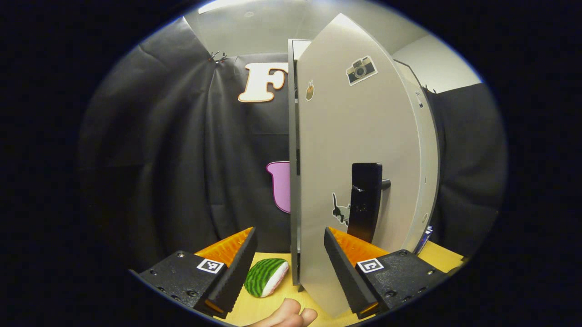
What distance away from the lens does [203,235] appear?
0.488m

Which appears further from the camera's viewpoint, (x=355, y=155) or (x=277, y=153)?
(x=277, y=153)

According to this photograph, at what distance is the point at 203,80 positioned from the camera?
1.659 ft

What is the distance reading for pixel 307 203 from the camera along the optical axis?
0.272 metres

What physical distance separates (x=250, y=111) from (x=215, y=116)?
0.183 metres

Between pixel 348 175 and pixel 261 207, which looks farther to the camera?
pixel 261 207

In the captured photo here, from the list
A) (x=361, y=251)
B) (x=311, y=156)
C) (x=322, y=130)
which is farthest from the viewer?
(x=311, y=156)

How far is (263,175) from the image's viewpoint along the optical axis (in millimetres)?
667

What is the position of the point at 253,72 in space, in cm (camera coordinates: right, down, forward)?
(-19.8, -56.1, 60.0)

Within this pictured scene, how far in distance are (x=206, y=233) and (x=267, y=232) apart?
32.2 cm

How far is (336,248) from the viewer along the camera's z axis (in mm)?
93

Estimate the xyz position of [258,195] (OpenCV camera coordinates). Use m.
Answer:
(-0.154, 0.160, 0.674)

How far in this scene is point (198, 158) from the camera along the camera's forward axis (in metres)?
0.528

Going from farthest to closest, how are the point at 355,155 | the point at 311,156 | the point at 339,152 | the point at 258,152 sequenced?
the point at 258,152, the point at 311,156, the point at 339,152, the point at 355,155

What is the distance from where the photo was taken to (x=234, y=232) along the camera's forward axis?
0.635m

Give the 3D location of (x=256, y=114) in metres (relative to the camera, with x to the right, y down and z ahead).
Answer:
(-0.162, -0.273, 0.633)

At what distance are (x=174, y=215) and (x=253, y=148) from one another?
1.568ft

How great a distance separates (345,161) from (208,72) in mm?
842

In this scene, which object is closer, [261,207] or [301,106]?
[301,106]

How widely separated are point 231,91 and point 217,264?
31.02 inches

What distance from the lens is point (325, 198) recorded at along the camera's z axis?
0.709 feet

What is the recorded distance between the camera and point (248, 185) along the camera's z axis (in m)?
0.666

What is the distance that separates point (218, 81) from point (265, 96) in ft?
1.062
